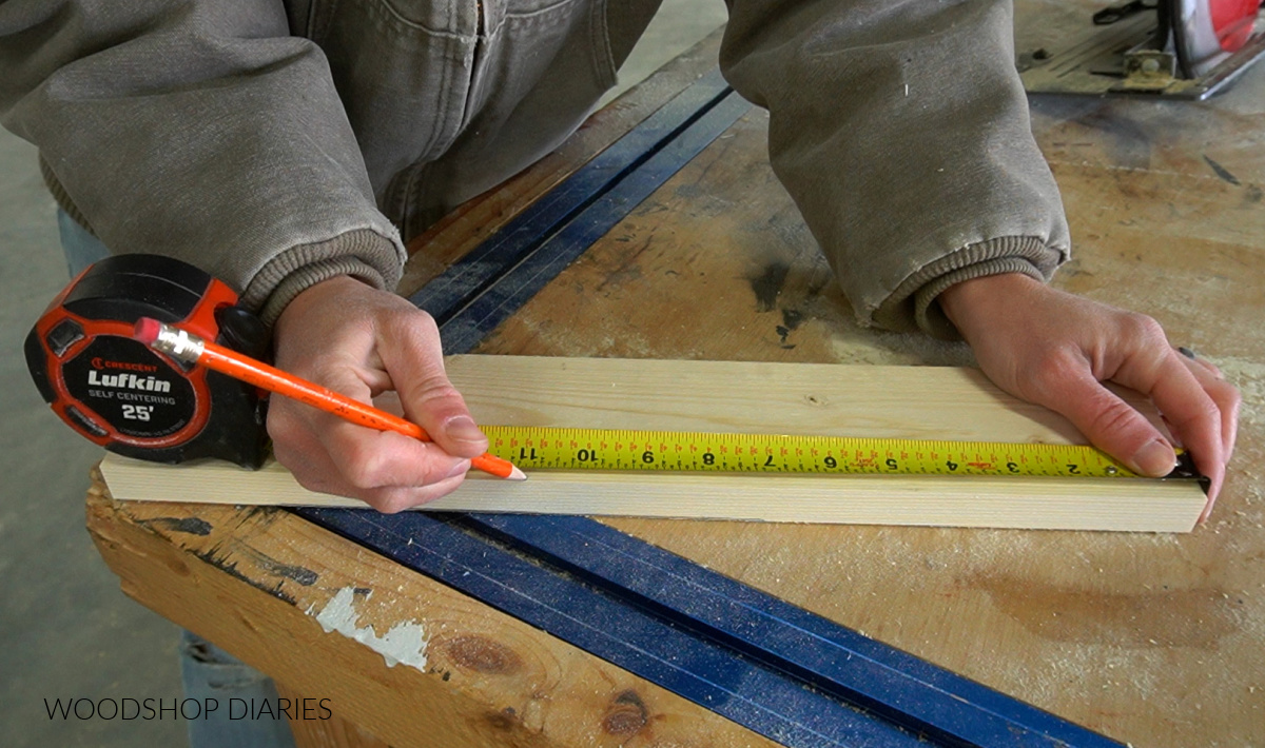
Query: length the wooden board at (746, 416) please
1. 48.7 cm
2. 211.5 cm
3. 101.5 cm
Result: 1
Query: how long the orange pencil at (291, 386) in real life
1. 15.1 cm
2. 3.7 cm
3. 7.5 cm
4. 1.8 cm
Result: 1
Query: how wide the orange pencil at (291, 386) is?
Result: 0.7 cm
Query: distance camera the orange pencil at (291, 386)
1. 24.1 cm
2. 7.2 cm
3. 13.2 cm
4. 44.1 cm
Result: 4
